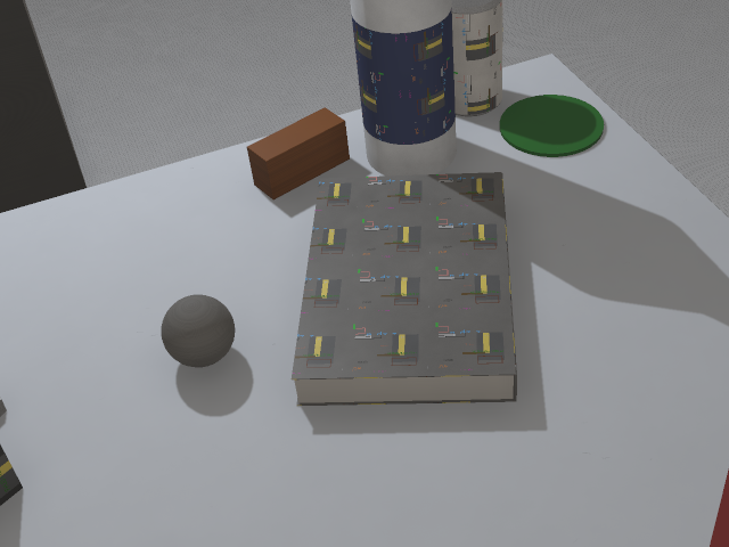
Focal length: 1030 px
The distance from the camera to the book seen at (407, 293) comes out to 32 in.
As for the coaster seen at (551, 125) and point (240, 523), the farther away is the coaster seen at (551, 125).
The distance from the block seen at (299, 153) to the coaster seen at (551, 125) is 10 in.
Looking at the block seen at (299, 153) and point (129, 388), the camera sits closer to point (129, 388).
The z-distance from the camera to point (432, 192) is 36 in.
The depth of the can seen at (477, 56) is 39 in.
